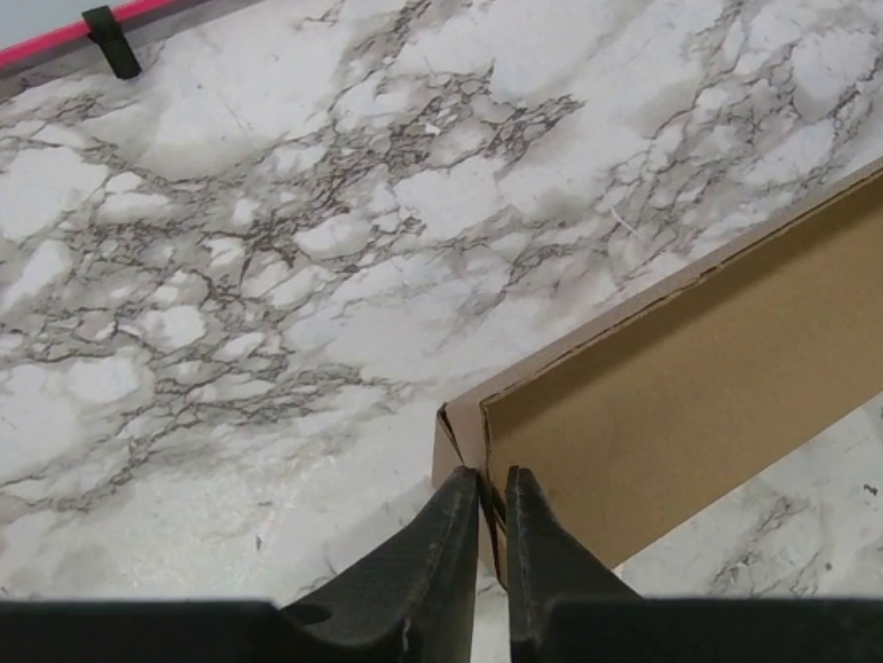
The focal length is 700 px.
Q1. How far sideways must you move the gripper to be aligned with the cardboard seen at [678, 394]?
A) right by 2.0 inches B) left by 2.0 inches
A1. A)

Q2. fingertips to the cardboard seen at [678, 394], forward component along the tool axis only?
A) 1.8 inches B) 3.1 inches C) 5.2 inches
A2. A)

